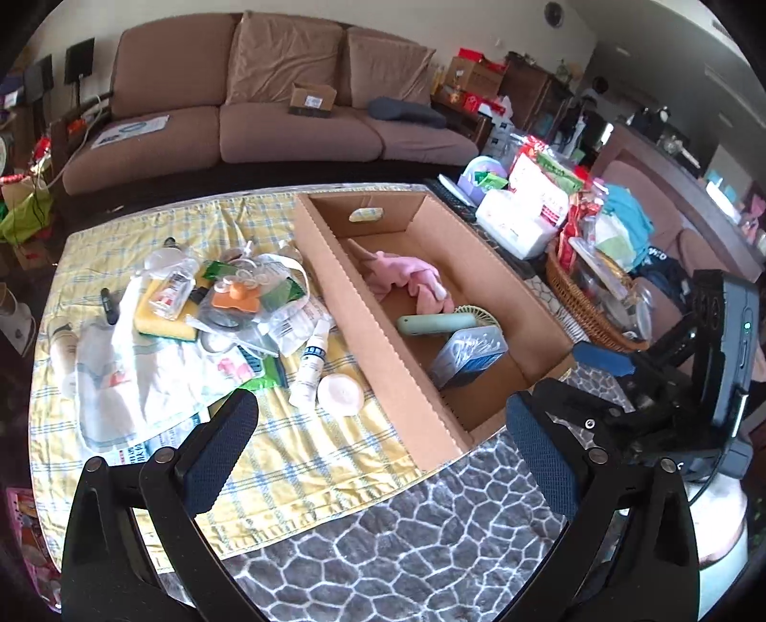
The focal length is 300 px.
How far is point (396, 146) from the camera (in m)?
1.10
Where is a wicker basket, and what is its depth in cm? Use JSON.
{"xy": [597, 327], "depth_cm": 44.7}
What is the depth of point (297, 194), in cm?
36.8
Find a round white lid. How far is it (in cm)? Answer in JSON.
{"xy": [339, 394], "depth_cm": 28.0}
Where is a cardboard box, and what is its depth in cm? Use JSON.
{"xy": [437, 428], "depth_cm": 21.6}
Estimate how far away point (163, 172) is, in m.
0.68
